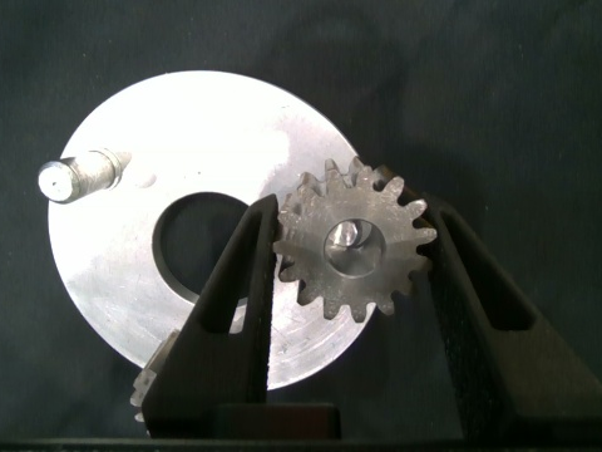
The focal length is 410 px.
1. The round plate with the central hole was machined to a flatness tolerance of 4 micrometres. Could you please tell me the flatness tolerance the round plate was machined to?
4 micrometres
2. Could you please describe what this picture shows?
A dark two-fingered gripper holds a small grey toothed gear above a round silvery plate with a central hole and an upright pin, with another gear partly visible at the lower left, all against a dark surface.
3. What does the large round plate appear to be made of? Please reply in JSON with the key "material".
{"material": "metal"}
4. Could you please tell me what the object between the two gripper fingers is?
It is a small grey gear with a hole through its centre.
5. What's nearer the camera in this picture, pixel <127, 281> or the planetary gear near <350, 246>? Tell me briefly.
The planetary gear near <350, 246>, by the look of it.
